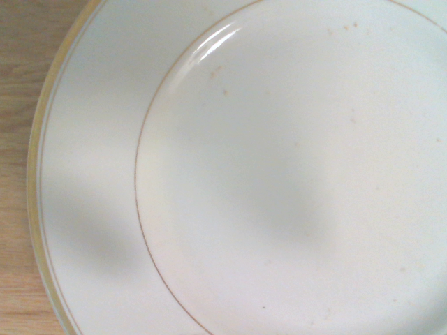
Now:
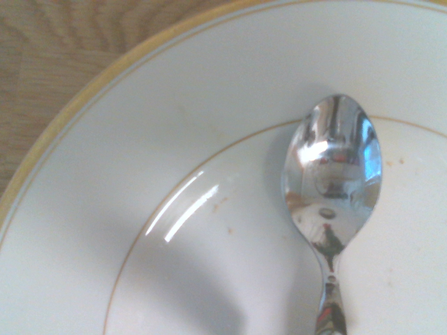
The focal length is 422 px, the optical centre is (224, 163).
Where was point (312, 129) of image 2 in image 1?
out of view
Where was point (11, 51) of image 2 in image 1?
out of view
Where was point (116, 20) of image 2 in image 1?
out of view
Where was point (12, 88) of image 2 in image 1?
out of view
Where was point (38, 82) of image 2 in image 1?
out of view
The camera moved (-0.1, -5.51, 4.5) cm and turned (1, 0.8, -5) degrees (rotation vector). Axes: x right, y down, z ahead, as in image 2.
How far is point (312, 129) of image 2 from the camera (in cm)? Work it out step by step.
Same point in image 1: out of view, so can't triangulate
Depth by eye: about 14.2 cm
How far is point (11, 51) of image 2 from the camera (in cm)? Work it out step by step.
Same point in image 1: out of view, so can't triangulate
Depth by eye: about 15.6 cm
